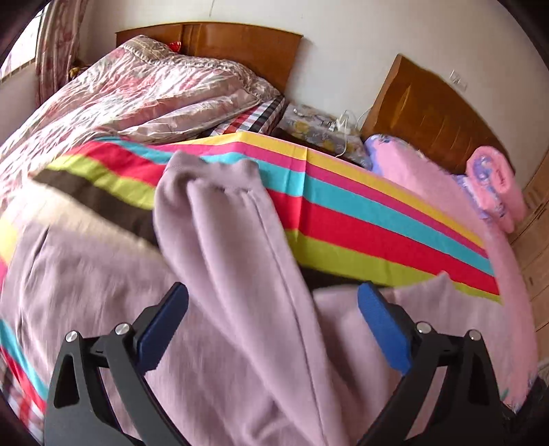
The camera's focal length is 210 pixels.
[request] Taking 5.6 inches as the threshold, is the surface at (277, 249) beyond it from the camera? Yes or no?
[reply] Yes.
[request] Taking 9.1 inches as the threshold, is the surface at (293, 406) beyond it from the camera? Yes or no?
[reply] No.
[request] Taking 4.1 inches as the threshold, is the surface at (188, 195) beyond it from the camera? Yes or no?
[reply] Yes.
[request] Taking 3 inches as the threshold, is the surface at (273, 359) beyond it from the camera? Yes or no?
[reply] Yes.
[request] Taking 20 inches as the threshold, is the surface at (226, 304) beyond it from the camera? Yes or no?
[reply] No.
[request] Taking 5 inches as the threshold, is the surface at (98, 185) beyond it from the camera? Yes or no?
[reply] Yes.
